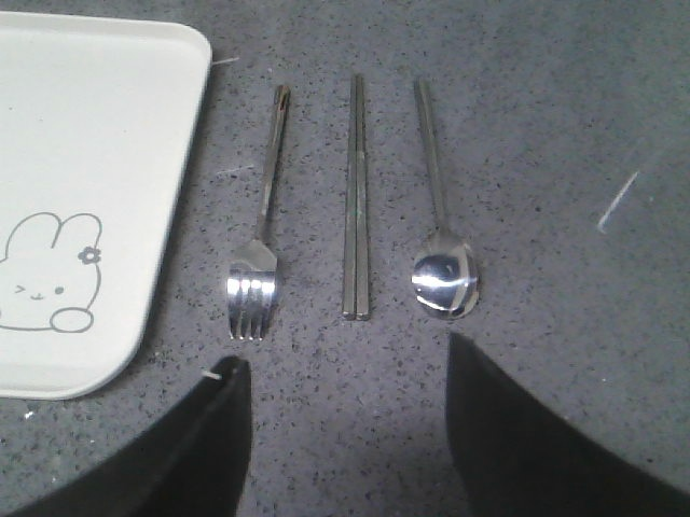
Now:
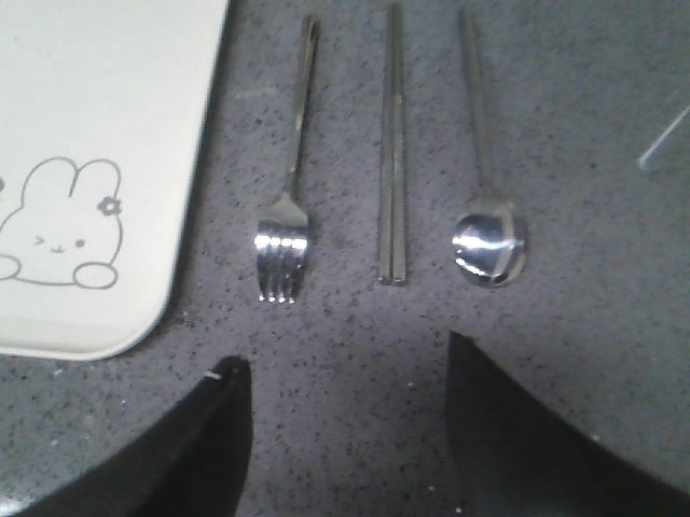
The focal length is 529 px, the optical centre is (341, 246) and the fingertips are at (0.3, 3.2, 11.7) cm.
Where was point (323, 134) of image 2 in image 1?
[292, 187]
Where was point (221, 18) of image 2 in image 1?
[202, 85]
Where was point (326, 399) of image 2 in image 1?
[292, 430]
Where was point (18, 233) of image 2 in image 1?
[1, 283]
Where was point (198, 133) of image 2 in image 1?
[177, 185]
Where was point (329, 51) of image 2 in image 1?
[299, 115]
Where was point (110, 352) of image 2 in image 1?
[83, 390]
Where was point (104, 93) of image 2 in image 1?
[90, 155]
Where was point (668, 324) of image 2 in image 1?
[615, 347]
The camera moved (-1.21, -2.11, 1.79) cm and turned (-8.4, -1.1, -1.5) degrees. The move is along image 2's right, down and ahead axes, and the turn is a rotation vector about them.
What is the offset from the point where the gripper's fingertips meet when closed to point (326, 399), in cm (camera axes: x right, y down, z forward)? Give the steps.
Same point in image 1: (292, 430)
Lens distortion: small
Corrected for the turn = (292, 430) rotated by (8.4, 1.1, 1.5) degrees = (300, 345)
Parallax in y = 345 − 399 = -54 px
Pixels from centre = 345 − 246 = 99 px
Depth = (focal length × move down − pixels from centre × move ahead) ÷ parallax = (529 × (-2.11) − 99 × 1.79) ÷ (-54) = (-1116.19 − 177.21) ÷ (-54) = -1293.4 ÷ (-54) = 24.0 cm
Right of the camera = (x − centre x) × depth ÷ focal length = (326 − 341) × 24.0 ÷ 529 = -0.7 cm
Down from the camera = (y − centre y) × depth ÷ focal length = (399 − 246) × 24.0 ÷ 529 = 6.9 cm
From the fingertips = (right, down, depth) − fingertips = (-0.7, 6.9, 24.0) − (0.3, 3.2, 11.7) = (-1.0, 3.7, 12.3) cm
Between the fingers? no
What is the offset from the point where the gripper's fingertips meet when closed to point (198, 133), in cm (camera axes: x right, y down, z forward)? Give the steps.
Same point in image 1: (177, 185)
Lens distortion: small
Corrected for the turn = (177, 185) rotated by (8.4, 1.1, 1.5) degrees = (186, 101)
Parallax in y = 101 − 133 = -32 px
Pixels from centre = 101 − 246 = -145 px
Depth = (focal length × move down − pixels from centre × move ahead) ÷ parallax = (529 × (-2.11) − (-145) × 1.79) ÷ (-32) = (-1116.19 − (-259.55)) ÷ (-32) = -856.64 ÷ (-32) = 26.8 cm
Right of the camera = (x − centre x) × depth ÷ focal length = (198 − 341) × 26.8 ÷ 529 = -7.2 cm
Down from the camera = (y − centre y) × depth ÷ focal length = (133 − 246) × 26.8 ÷ 529 = -5.7 cm
From the fingertips = (right, down, depth) − fingertips = (-7.2, -5.7, 26.8) − (0.3, 3.2, 11.7) = (-7.5, -8.9, 15.1) cm
Between the fingers? no
